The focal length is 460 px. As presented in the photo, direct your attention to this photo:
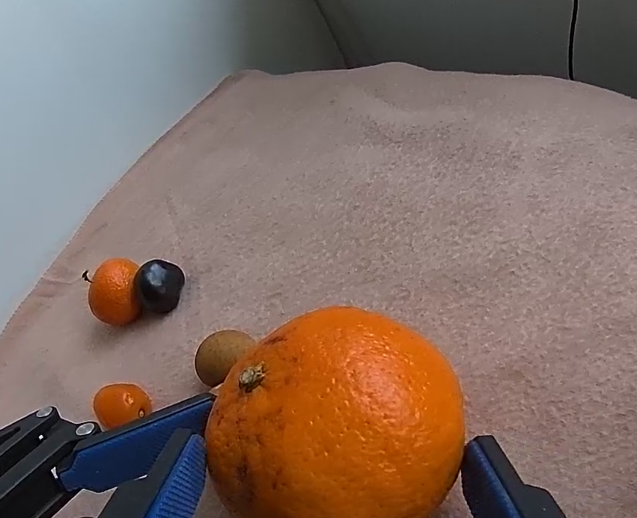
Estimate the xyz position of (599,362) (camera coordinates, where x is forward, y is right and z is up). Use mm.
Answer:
(121, 87, -30)

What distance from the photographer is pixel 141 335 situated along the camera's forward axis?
0.739 ft

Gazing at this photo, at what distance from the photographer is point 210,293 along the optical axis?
0.720 ft

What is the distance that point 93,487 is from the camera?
0.118 m

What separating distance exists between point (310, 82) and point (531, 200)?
19.8 centimetres

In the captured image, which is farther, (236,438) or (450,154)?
(450,154)

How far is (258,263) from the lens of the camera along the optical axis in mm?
218

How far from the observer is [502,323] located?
14.5 centimetres

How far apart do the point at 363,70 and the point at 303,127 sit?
0.207 ft

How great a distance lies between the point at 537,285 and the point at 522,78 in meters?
0.138

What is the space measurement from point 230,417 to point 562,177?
15.7 centimetres

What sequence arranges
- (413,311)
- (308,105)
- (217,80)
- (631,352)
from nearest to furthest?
(631,352) < (413,311) < (308,105) < (217,80)

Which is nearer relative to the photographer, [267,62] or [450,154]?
[450,154]

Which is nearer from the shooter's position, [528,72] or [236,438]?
[236,438]

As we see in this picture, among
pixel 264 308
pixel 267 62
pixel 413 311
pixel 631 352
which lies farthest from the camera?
pixel 267 62

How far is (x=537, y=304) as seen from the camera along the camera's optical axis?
14.4cm

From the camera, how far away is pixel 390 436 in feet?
0.307

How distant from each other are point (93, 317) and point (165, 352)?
81mm

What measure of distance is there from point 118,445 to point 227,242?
0.134 meters

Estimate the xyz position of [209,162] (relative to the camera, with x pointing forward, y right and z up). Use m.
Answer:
(0.304, -0.073, 0.067)

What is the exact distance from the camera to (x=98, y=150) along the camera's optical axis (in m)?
0.323

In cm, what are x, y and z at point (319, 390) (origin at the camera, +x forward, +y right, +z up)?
(10.0, 0.0, -2.9)

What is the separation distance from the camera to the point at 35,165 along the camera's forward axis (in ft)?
0.938
